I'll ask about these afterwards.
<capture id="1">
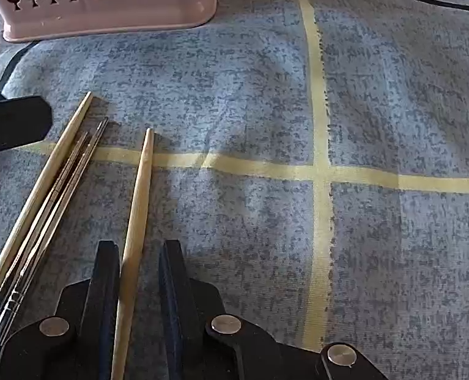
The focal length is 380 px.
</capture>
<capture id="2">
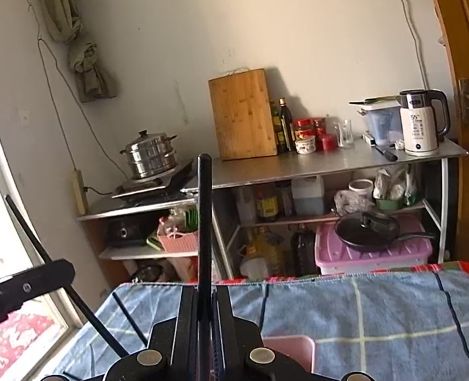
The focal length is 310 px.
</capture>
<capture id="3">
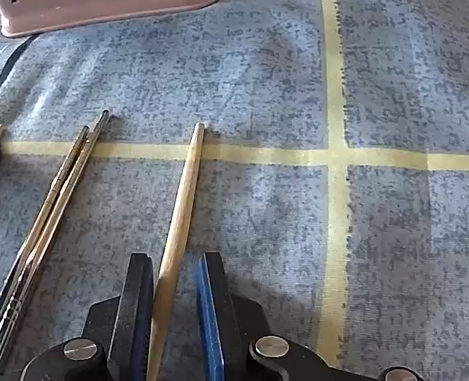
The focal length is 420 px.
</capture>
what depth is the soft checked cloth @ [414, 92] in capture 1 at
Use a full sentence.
The soft checked cloth @ [414, 92] in capture 1 lies at roughly 6.4 inches from the camera.

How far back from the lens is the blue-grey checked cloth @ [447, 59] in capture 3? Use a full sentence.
The scene depth at the blue-grey checked cloth @ [447, 59] in capture 3 is 6.2 inches.

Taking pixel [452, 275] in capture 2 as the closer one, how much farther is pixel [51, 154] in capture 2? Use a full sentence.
With pixel [452, 275] in capture 2 set to zero depth, pixel [51, 154] in capture 2 sits at 36.9 inches.

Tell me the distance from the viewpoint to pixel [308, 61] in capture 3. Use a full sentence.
The camera sees pixel [308, 61] in capture 3 at a depth of 6.6 inches.

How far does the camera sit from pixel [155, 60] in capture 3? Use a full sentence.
Pixel [155, 60] in capture 3 appears at a camera distance of 7.3 inches.

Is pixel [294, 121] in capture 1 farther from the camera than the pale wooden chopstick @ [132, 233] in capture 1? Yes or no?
Yes.

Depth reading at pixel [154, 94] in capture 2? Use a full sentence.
In camera coordinates, pixel [154, 94] in capture 2 has a depth of 66.5 inches.

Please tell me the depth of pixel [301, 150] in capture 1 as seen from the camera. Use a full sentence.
From where the picture was taken, pixel [301, 150] in capture 1 is about 5.9 inches away.

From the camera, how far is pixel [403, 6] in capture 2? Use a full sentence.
Looking through the camera, pixel [403, 6] in capture 2 is about 46.9 inches away.

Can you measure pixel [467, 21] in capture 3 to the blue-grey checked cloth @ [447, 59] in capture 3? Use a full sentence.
In the real scene, pixel [467, 21] in capture 3 and the blue-grey checked cloth @ [447, 59] in capture 3 are separated by 1.4 inches, point to point.

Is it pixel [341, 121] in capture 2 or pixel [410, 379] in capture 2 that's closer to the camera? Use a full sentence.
Of pixel [341, 121] in capture 2 and pixel [410, 379] in capture 2, the camera is closer to pixel [410, 379] in capture 2.

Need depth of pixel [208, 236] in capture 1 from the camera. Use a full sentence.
The camera is separated from pixel [208, 236] in capture 1 by 5.2 inches.

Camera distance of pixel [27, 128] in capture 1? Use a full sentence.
Pixel [27, 128] in capture 1 lies at roughly 5.1 inches from the camera.

